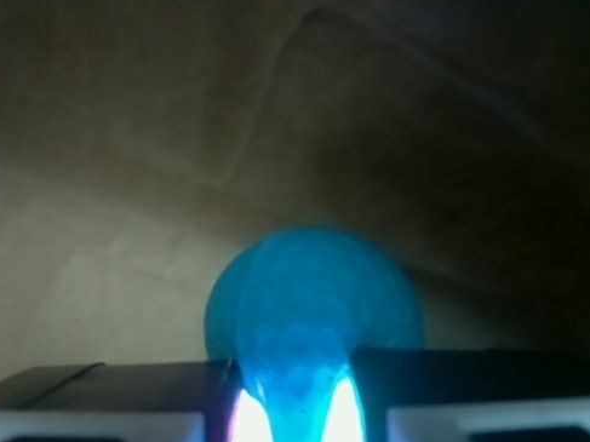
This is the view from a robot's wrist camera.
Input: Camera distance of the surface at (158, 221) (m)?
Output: ~0.082m
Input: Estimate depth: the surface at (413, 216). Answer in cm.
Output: ~8.2cm
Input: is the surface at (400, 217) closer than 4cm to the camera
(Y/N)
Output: N
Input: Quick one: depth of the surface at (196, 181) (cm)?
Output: ~8.0cm
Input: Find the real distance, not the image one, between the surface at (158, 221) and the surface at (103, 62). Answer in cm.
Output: ~3.2cm
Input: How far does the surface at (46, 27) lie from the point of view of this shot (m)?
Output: ~0.071m
